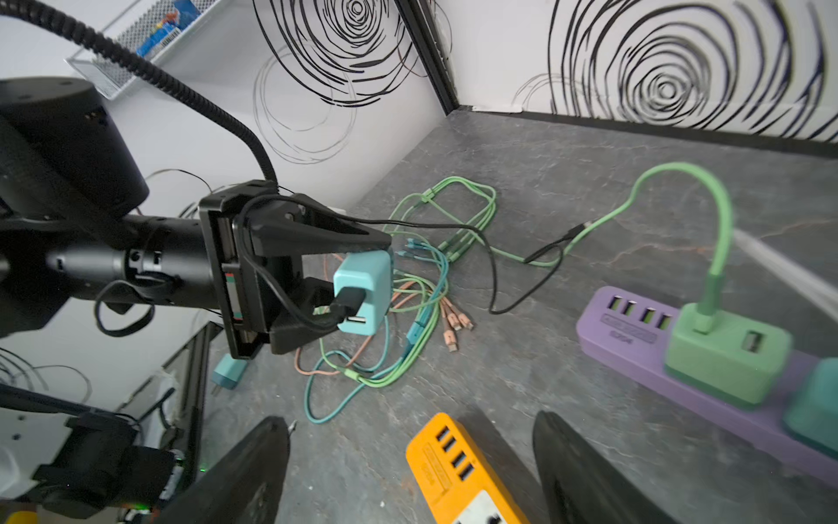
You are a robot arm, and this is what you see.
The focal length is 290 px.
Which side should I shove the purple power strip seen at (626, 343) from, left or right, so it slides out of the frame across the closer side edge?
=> left
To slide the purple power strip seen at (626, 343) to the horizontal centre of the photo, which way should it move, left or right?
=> left
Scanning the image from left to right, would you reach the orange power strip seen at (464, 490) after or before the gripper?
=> after
